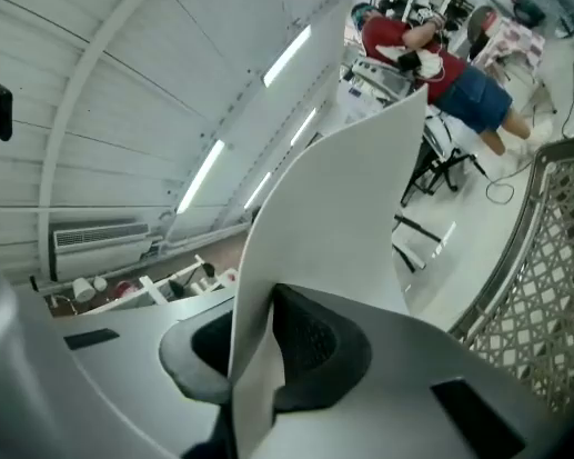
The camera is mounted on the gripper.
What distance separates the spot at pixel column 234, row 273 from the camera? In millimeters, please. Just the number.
2969
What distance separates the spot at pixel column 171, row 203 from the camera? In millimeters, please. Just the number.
2524
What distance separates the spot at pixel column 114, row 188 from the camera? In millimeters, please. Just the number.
1375
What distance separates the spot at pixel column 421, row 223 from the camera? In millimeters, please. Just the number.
1696
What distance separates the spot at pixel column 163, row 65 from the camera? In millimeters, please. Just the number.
872
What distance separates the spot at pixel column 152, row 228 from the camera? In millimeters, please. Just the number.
2431
